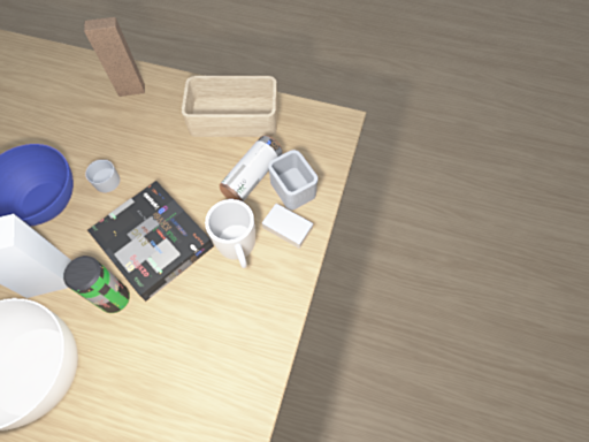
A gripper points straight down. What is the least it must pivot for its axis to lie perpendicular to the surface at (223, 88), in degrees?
90
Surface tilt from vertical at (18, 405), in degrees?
90
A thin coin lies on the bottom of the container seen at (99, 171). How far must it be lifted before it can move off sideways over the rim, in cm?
2.7
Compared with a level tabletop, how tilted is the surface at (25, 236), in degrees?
90
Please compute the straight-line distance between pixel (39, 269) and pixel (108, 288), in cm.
11.4
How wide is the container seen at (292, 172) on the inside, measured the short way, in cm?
5.3
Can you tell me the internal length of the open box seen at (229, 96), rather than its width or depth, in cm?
16.7
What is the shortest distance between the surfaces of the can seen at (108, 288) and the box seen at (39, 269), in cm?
5.2
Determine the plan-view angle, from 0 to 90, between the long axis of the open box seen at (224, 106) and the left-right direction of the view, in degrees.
1
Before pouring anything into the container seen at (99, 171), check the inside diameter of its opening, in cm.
4.9
